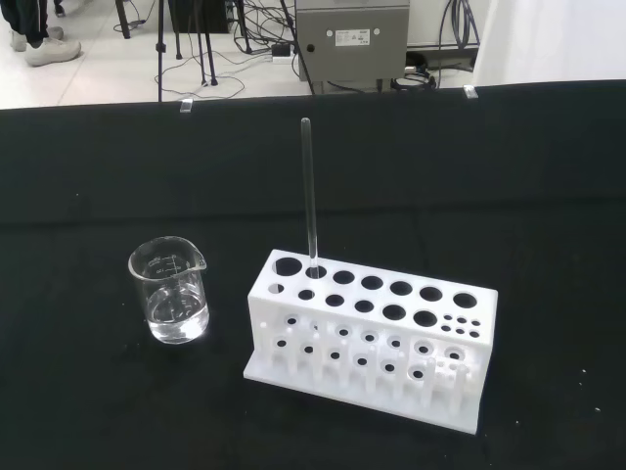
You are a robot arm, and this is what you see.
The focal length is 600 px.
Depth comparison between the surface at x=106, y=320 and the surface at x=473, y=16: which is farther? The surface at x=473, y=16
I need the actual distance from the surface at x=74, y=292 to the surface at x=473, y=16, not the on-screen one. Report lengths in millimetres. Roughly is fine. Say it as you would aloud. Two thousand four hundred eighty-seven millimetres
Is the surface at x=74, y=292 farther from the camera than the surface at x=85, y=164, or is it the other way around? The surface at x=85, y=164
Please report the distance between the lens and the surface at x=469, y=361. Report lengths in millimetres. Roughly is fine. Say it as you would aloud. Five hundred thirty-one millimetres
